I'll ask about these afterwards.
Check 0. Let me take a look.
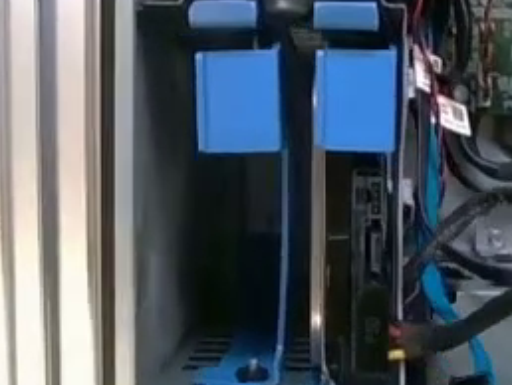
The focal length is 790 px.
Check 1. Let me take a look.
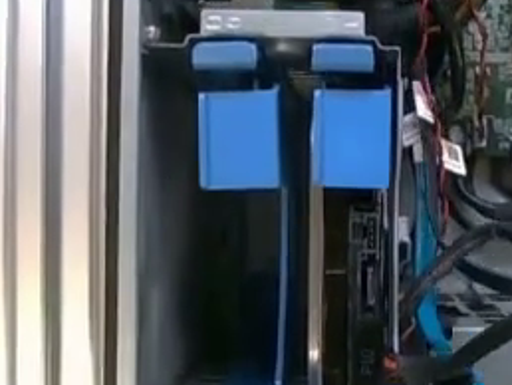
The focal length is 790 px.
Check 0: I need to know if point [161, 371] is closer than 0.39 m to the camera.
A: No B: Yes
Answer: B
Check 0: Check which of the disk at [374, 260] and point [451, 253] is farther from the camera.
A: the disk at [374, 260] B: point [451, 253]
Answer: B
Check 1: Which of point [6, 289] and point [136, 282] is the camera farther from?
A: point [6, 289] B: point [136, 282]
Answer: A
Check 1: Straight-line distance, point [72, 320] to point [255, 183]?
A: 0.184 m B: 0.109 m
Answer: A
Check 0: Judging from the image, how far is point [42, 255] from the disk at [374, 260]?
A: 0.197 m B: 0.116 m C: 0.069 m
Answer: A
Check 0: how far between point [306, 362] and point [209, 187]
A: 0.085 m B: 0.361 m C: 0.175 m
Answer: A
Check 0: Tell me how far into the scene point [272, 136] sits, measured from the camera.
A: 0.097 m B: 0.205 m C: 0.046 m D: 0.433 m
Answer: B
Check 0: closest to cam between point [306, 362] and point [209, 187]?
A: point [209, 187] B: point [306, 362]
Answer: B
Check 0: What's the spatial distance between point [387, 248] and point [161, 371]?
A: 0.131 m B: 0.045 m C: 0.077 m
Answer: C
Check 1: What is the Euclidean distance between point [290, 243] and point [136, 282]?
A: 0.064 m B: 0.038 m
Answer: A
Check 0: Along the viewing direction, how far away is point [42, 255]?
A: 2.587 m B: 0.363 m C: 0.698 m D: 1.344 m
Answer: B
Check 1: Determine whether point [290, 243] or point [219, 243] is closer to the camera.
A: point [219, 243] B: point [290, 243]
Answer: B
